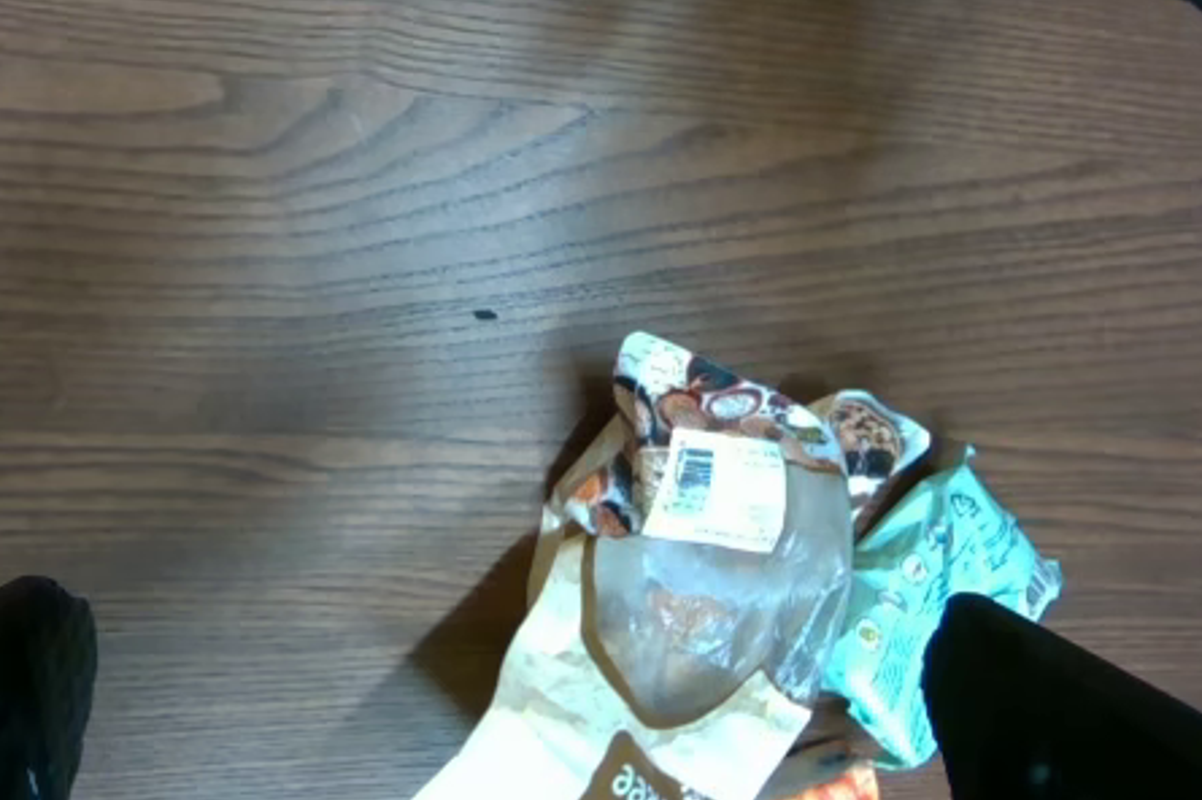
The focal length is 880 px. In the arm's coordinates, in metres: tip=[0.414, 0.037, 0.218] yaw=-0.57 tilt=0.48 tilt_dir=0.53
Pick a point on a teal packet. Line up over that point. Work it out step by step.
Teal packet: pixel (946, 547)
Going straight down, the gripper lands at: (356, 394)
Offset right in the picture ≈ 0.232 m
Offset up in the picture ≈ -0.063 m
Picture right, in the arm's axes = (cos(yaw), sin(yaw)) = (cos(-0.57), sin(-0.57)) = (0.842, -0.540)
Picture up, in the arm's axes = (-sin(yaw), cos(yaw)) = (0.540, 0.842)
Move = offset right * picture right + offset up * picture up = 0.232 * (0.842, -0.540) + (-0.063) * (0.540, 0.842) = (0.161, -0.178) m
Target = tip + move = (0.414, 0.037) + (0.161, -0.178) = (0.575, -0.141) m
Length of the move = sqrt(0.161^2 + (-0.178)^2) = 0.240 m
Lined up before the move (within 0.02 m)? 0.240 >= 0.02, so no
